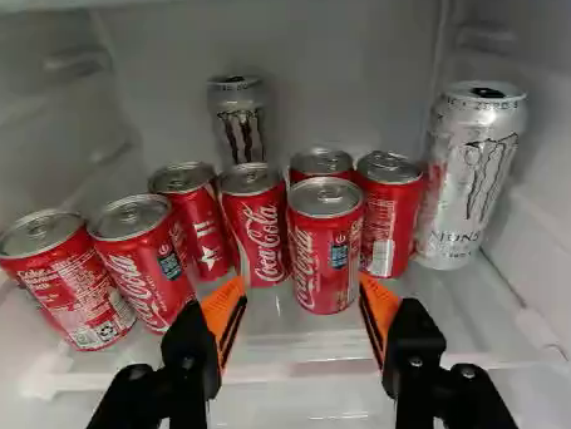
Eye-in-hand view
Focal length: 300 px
The picture puts the spot at pixel (492, 122) at a depth of 0.20 m.
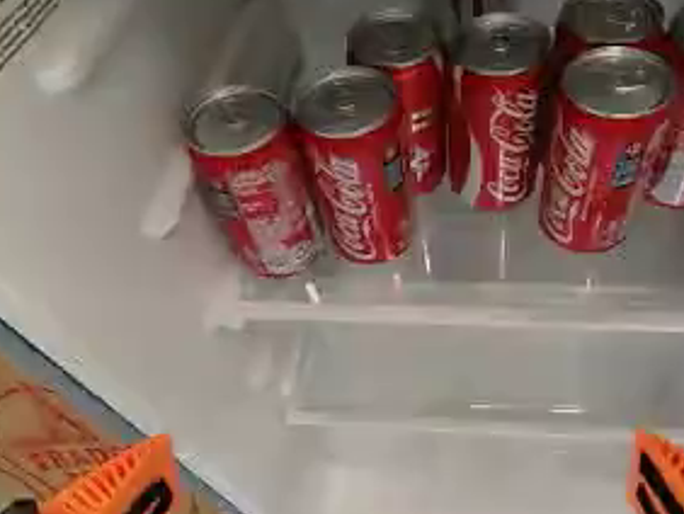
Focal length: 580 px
The picture puts the spot at pixel (224, 377) at a depth of 0.39 m.
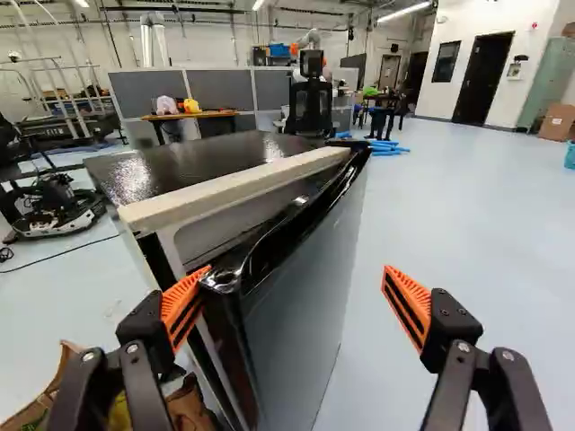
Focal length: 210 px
The picture puts the spot at pixel (234, 93) at a depth of 2.85 m.
